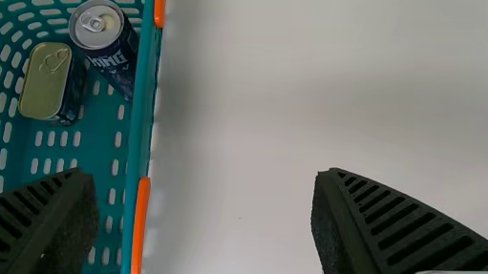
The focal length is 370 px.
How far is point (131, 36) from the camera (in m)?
0.37
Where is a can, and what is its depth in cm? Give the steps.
Position in the image: (101, 31)
Edge pixels: (91, 63), (134, 31)
Apparent span = sqrt((134 - 91)**2 + (63 - 31)**2) = 54 px
True span ~ 5.4 cm
Distance from the camera = focal length * true span / apparent span = 370 * 5.4 / 54 = 37.0 cm
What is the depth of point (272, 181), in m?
0.32
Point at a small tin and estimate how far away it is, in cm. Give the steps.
Position in the image: (54, 78)
Edge pixels: (45, 119), (63, 44)
Apparent span = sqrt((63 - 45)**2 + (119 - 44)**2) = 77 px
True span ~ 10.0 cm
Distance from the camera = focal length * true span / apparent span = 370 * 10.0 / 77 = 48.1 cm
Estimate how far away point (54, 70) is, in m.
0.46
